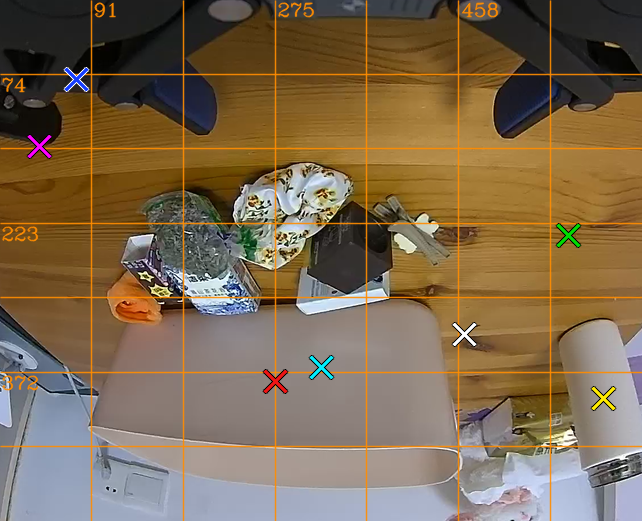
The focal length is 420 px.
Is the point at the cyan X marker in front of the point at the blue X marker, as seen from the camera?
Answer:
no
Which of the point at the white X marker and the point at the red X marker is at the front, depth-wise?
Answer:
the point at the red X marker
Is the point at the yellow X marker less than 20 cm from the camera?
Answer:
no
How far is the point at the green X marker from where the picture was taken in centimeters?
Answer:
24.9 cm
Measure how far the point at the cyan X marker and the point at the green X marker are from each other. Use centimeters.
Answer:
18.6 cm
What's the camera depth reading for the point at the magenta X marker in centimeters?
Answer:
21.8 cm
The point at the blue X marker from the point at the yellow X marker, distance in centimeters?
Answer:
39.6 cm
